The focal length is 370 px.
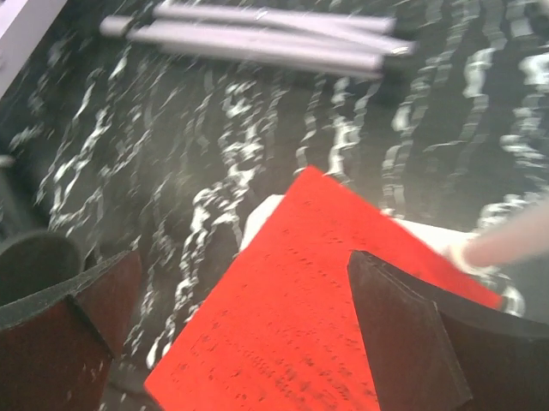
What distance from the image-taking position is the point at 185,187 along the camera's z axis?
430 millimetres

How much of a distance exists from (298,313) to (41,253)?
0.282 m

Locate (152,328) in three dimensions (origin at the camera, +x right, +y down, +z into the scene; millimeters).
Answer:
(-136, 137, 403)

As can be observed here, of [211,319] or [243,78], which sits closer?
[211,319]

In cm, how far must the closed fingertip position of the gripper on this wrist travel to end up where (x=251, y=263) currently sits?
24.4

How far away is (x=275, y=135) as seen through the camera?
417 millimetres

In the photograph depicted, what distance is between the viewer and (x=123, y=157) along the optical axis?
461 millimetres

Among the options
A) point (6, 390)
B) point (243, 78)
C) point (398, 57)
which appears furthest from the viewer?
point (243, 78)

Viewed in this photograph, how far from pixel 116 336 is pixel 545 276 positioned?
354 mm

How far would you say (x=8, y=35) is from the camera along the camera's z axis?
392 millimetres

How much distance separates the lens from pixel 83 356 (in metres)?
0.094

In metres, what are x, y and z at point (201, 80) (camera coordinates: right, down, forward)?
(-0.092, -0.156, 0.457)

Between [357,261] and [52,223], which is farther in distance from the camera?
[52,223]

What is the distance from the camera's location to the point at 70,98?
50.4cm

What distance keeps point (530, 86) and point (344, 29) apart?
184mm

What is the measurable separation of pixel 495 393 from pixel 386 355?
0.048 metres

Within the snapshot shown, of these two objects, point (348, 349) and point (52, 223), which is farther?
point (52, 223)

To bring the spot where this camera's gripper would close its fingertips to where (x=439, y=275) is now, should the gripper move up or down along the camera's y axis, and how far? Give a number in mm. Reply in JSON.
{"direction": "down", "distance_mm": 40}

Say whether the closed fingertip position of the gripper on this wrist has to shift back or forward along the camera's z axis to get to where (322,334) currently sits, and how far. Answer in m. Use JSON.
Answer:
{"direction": "forward", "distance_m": 0.210}

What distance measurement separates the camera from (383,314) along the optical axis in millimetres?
114

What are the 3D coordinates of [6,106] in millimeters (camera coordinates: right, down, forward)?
(-406, -150, 533)

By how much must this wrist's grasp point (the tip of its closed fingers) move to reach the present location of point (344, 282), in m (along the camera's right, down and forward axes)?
(0.079, 0.055, 0.216)

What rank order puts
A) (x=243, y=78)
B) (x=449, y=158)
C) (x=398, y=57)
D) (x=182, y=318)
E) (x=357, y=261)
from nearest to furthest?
(x=357, y=261) → (x=398, y=57) → (x=449, y=158) → (x=182, y=318) → (x=243, y=78)

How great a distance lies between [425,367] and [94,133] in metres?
0.498

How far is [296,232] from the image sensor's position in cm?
38.6

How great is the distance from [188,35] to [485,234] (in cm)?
35.7

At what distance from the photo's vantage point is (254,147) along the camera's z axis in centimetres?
42.0
